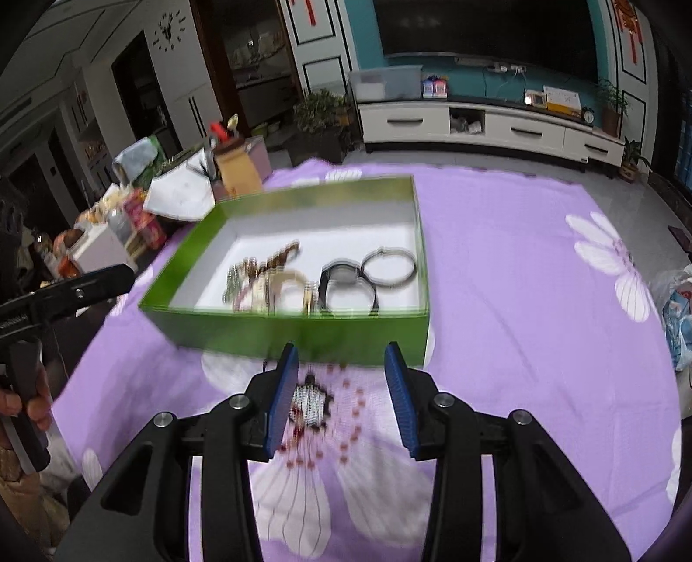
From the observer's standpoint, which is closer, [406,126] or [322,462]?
[322,462]

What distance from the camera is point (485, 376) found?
0.612 ft

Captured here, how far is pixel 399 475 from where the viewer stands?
0.485ft

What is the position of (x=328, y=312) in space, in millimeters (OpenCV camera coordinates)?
(-17, 29, 247)

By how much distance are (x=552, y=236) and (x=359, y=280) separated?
273 mm

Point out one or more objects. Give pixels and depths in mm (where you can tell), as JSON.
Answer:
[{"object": "thin metal bangle", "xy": [389, 269]}, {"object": "sparkly pendant", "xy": [309, 405], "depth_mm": 199}]

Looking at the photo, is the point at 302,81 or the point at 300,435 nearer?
the point at 300,435

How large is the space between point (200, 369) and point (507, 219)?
0.424 m

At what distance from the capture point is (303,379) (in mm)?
218

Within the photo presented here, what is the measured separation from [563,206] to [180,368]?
0.587 m

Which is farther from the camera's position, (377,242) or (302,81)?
(302,81)

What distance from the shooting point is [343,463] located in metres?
0.162

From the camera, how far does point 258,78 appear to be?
2.912 m

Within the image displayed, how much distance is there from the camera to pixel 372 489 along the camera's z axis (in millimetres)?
144

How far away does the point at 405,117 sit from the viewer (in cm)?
147.9

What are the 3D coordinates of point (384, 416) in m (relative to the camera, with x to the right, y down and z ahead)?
(0.029, 0.102, 0.183)

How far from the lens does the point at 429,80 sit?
1329 mm

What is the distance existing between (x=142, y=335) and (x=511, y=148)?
2.016m
